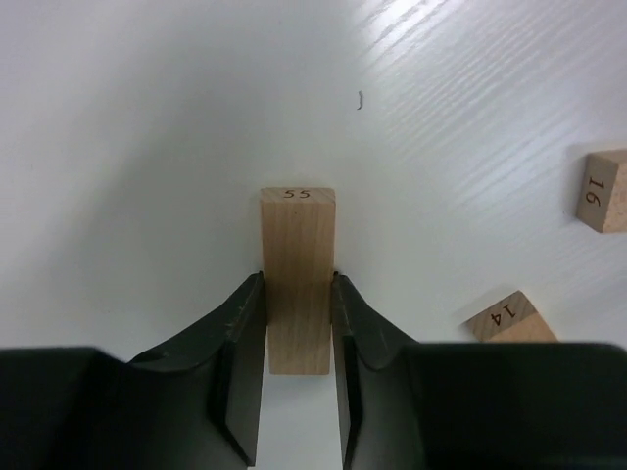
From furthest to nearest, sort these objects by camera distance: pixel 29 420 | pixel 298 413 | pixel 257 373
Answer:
pixel 298 413
pixel 257 373
pixel 29 420

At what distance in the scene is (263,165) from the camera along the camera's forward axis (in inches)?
5.03

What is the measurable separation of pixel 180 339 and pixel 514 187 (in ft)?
0.381

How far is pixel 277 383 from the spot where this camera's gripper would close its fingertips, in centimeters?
5.4

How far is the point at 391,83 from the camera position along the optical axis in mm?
117

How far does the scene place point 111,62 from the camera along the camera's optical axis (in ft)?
0.371

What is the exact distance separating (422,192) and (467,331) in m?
0.067

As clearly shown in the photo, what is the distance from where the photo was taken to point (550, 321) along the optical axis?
15.8cm

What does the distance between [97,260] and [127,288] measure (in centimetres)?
1.5

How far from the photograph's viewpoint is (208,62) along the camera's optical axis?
0.114m

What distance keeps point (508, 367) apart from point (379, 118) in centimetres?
10.1

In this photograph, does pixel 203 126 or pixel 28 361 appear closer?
pixel 28 361

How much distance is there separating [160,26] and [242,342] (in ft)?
0.300

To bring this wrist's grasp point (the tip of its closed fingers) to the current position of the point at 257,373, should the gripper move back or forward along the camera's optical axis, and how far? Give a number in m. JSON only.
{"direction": "back", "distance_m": 0.037}

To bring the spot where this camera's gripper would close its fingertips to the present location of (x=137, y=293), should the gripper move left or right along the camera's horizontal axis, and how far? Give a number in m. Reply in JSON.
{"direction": "left", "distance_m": 0.064}

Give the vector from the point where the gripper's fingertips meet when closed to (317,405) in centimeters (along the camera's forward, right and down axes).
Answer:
(3.0, 0.7, 6.1)

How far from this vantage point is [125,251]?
5.57 inches

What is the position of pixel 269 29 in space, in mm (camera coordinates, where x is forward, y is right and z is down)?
(110, -14, -59)

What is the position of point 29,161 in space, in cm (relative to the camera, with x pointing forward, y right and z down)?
(12.6, -9.5, -2.5)

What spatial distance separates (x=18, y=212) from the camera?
0.134 meters

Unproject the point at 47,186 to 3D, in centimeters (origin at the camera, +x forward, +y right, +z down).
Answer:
(13.0, -9.2, -1.7)

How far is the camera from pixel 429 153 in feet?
0.414

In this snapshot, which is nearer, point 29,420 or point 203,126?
point 29,420

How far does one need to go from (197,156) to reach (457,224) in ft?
0.306

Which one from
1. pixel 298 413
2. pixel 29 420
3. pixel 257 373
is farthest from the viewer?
pixel 298 413

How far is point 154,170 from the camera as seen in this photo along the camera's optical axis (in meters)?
0.128
